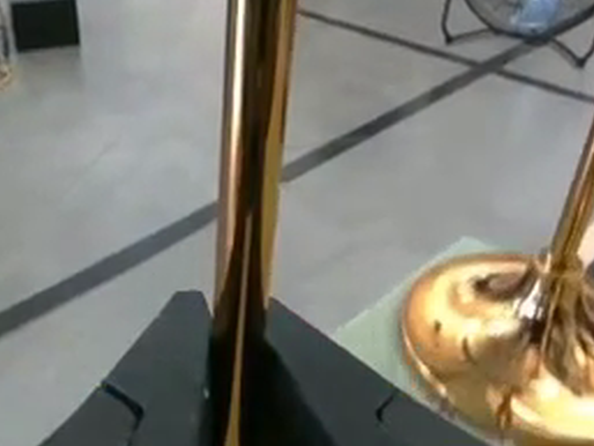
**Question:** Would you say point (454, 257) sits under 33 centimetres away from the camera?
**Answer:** yes

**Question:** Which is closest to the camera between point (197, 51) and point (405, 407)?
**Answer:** Of point (197, 51) and point (405, 407), nearest the camera position is point (405, 407).

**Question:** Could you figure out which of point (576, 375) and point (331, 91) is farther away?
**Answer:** In this photo, of point (576, 375) and point (331, 91), the more distant one is point (331, 91).

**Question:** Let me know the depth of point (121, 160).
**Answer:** Point (121, 160) sits 225 centimetres from the camera.

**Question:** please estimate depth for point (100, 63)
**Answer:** The distance between the lens and point (100, 63) is 282 centimetres.

